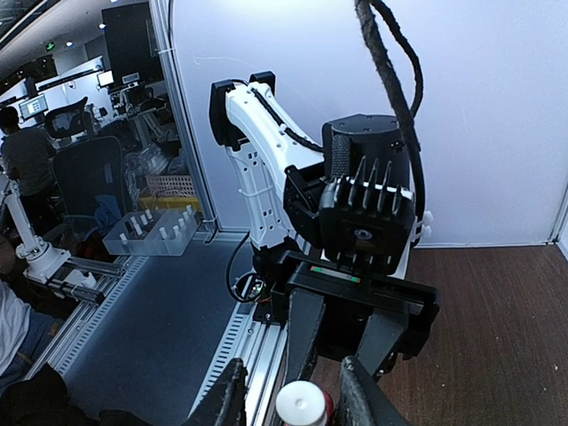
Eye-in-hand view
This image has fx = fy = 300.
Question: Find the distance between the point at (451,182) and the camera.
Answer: Estimated at 647 mm.

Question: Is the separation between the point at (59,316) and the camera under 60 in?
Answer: Yes

